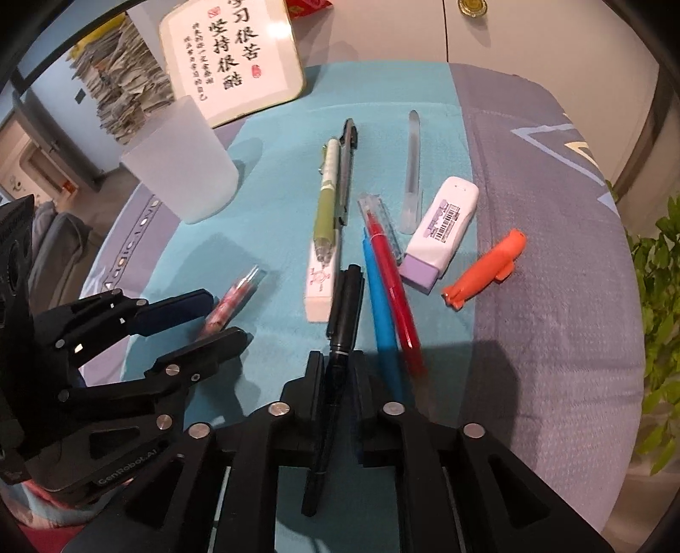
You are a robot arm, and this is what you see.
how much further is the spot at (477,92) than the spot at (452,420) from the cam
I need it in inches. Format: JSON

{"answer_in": 4.2}

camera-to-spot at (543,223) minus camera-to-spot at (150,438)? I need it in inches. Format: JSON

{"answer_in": 2.8}

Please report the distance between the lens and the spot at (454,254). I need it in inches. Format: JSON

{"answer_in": 5.5}

